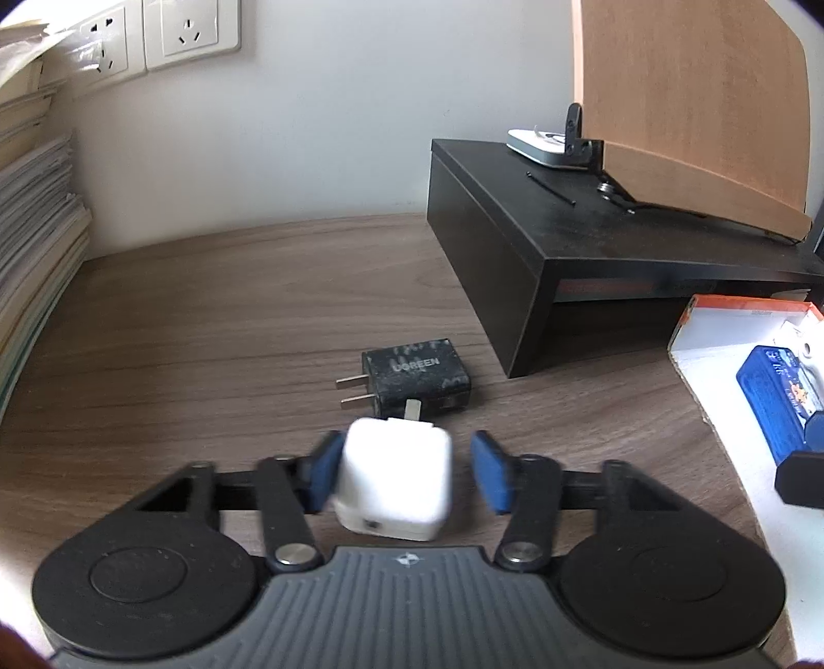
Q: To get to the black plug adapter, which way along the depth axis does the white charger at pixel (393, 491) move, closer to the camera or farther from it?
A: farther
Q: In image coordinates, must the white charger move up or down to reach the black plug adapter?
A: up
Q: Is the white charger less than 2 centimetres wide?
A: nope
